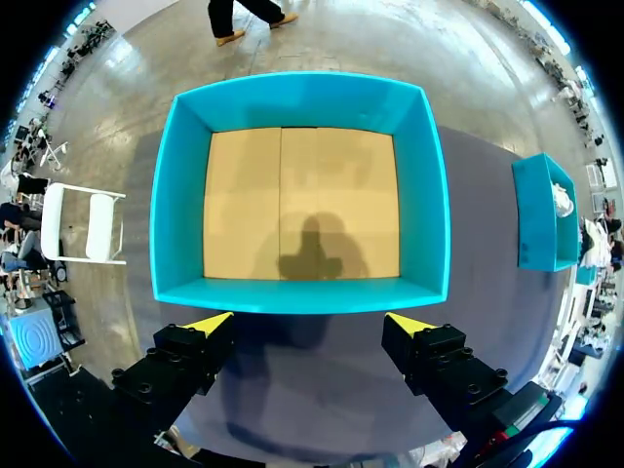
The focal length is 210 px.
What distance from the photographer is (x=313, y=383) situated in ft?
1.13

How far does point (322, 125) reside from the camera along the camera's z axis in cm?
33.6

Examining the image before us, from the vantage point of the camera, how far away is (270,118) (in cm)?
31.1

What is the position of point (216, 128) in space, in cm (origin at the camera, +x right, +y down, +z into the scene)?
(-17.7, -21.0, 32.2)

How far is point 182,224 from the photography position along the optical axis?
274mm

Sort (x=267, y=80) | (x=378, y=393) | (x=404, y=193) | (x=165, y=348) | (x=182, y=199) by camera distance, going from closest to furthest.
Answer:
(x=165, y=348), (x=267, y=80), (x=182, y=199), (x=404, y=193), (x=378, y=393)

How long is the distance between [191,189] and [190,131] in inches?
3.95

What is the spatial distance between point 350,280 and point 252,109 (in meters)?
0.33

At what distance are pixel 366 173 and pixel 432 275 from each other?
206 mm

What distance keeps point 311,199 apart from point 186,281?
24.5 centimetres

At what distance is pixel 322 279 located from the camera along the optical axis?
341mm

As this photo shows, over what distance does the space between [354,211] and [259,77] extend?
10.16 inches

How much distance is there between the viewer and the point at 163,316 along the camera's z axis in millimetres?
343

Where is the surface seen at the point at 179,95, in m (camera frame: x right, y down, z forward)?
(-0.196, -0.216, 0.206)

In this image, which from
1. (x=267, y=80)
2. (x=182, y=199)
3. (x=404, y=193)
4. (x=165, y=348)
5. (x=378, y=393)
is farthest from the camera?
(x=378, y=393)

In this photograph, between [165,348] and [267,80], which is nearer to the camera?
[165,348]

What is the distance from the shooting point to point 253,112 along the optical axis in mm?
289

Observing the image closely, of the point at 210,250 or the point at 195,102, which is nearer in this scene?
the point at 195,102

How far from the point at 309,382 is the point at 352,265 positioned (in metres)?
0.26

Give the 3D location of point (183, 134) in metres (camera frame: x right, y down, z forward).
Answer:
(-0.197, -0.163, 0.247)

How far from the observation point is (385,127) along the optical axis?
1.053 feet

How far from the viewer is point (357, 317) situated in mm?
345
